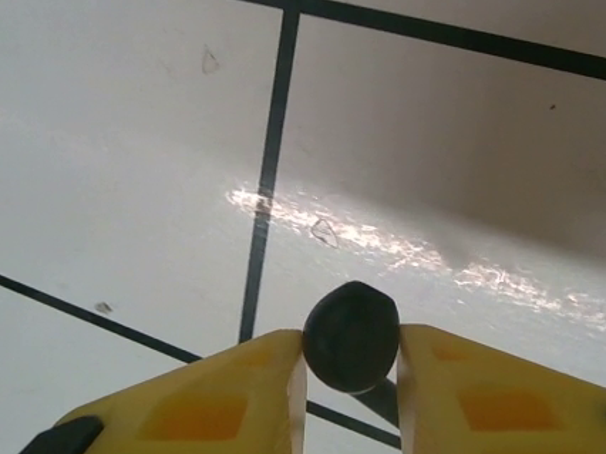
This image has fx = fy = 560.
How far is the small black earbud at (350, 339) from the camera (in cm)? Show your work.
Real size: about 1.7 cm
Endpoints: (327, 386), (376, 289)
Size in the image = sqrt((376 - 327)^2 + (386 - 289)^2) = 109 px
Depth = focal length * real size / size in the image = 560 * 1.7 / 109 = 8.7 cm
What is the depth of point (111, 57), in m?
0.14
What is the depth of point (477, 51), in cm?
10.9
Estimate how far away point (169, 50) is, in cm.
13.1
